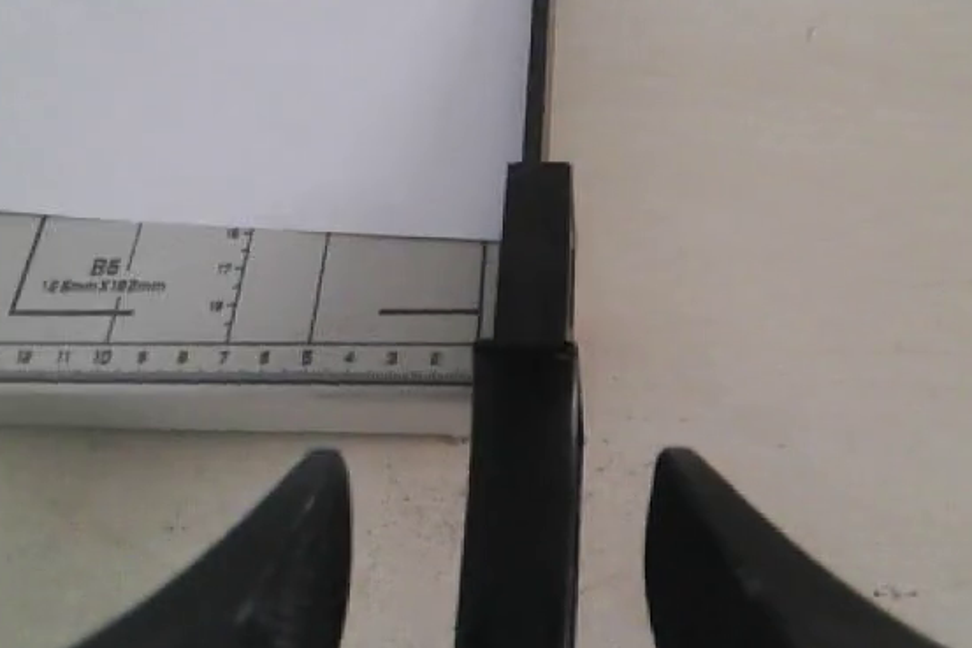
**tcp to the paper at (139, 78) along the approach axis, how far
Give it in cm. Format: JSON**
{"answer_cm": 16}

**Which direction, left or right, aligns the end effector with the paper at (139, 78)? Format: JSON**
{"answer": "left"}

